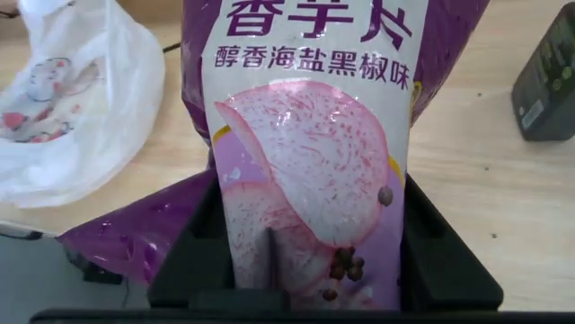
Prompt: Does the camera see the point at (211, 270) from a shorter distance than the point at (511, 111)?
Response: Yes.

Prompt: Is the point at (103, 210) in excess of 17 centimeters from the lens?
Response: Yes.

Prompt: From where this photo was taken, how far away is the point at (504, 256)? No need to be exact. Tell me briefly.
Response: The point at (504, 256) lies at roughly 24 centimeters from the camera.

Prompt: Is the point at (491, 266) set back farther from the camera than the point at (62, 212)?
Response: No.

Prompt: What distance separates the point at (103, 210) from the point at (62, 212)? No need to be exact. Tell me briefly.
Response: distance from the point at (103, 210) to the point at (62, 212) is roughly 6 centimeters

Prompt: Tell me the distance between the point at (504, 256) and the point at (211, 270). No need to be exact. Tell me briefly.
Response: Between the point at (504, 256) and the point at (211, 270), the distance is 26 centimeters.

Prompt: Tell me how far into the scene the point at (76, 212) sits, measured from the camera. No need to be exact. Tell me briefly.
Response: The distance between the lens and the point at (76, 212) is 35 centimeters.

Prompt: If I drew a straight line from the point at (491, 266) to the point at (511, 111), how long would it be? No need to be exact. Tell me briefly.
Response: As the crow flies, the point at (491, 266) to the point at (511, 111) is 16 centimeters.

